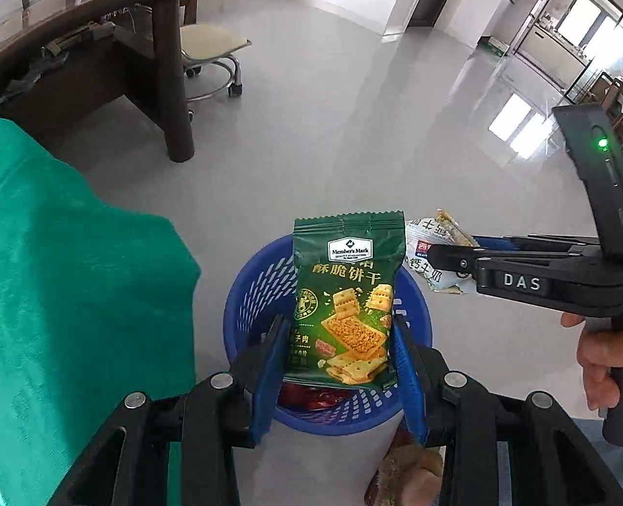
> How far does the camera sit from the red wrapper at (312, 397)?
About 450 mm.
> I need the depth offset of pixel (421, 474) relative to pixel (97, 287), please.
by 249 mm
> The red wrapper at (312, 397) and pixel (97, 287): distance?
It comes to 412 mm.
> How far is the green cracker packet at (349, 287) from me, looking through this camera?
Roughly 116 mm from the viewpoint.
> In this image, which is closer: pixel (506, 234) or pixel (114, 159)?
Pixel (114, 159), it seems.
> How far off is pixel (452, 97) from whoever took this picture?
It's roughly 1310 mm from the lens.
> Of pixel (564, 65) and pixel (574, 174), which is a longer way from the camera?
Pixel (564, 65).
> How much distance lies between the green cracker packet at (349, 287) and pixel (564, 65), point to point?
Around 5693 mm.
